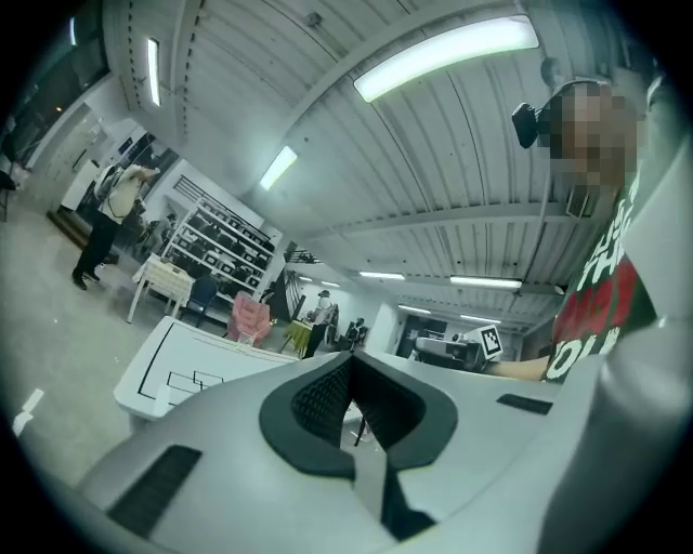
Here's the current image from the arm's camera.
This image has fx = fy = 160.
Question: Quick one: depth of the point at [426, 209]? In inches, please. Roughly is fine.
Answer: 82in

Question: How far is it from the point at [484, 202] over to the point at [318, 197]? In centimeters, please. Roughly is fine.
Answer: 252cm

